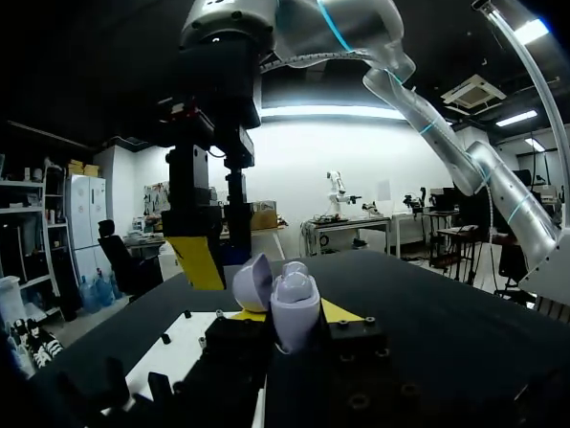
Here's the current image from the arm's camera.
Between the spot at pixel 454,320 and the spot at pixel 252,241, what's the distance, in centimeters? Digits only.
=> 291.0
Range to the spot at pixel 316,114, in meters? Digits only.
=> 3.157
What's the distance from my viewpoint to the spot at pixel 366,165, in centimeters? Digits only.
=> 308.3
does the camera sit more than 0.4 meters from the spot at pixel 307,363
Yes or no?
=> No
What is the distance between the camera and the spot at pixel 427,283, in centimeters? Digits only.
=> 30.0
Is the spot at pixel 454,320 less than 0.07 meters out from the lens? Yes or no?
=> No
